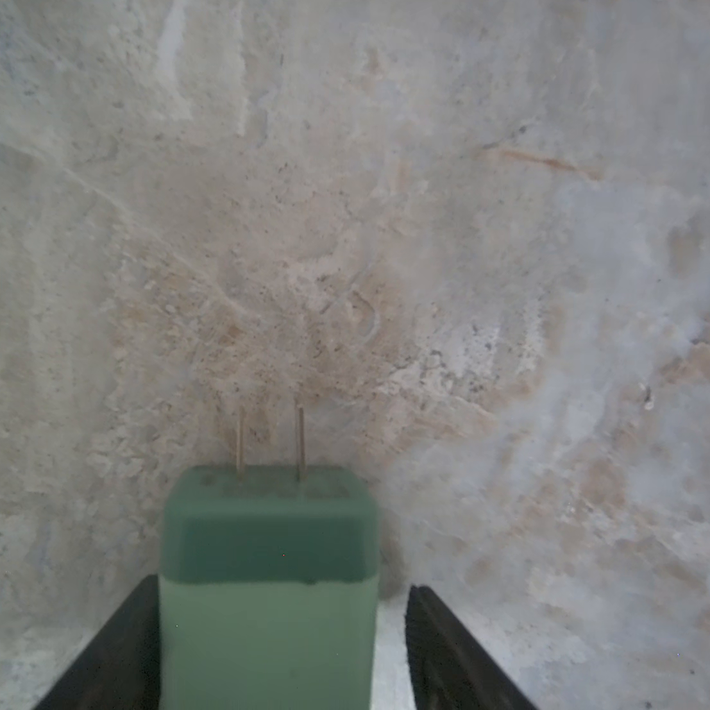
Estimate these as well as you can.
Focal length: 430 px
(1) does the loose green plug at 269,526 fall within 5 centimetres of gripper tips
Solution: Yes.
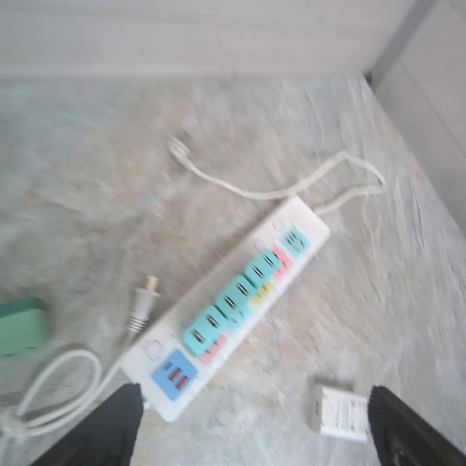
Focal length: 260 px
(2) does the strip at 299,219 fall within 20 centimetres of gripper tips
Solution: No.
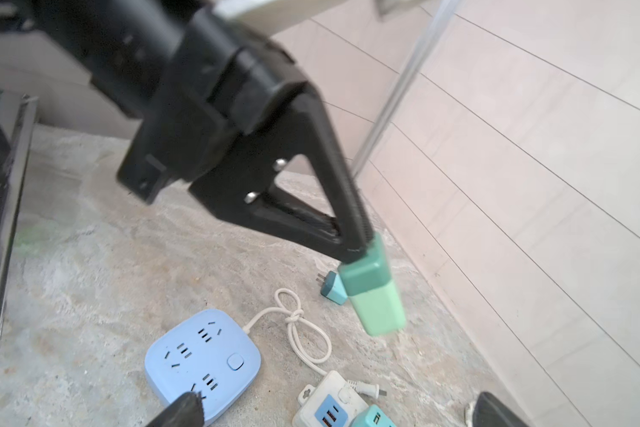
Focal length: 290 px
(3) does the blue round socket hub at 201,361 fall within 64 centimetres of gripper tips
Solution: Yes.
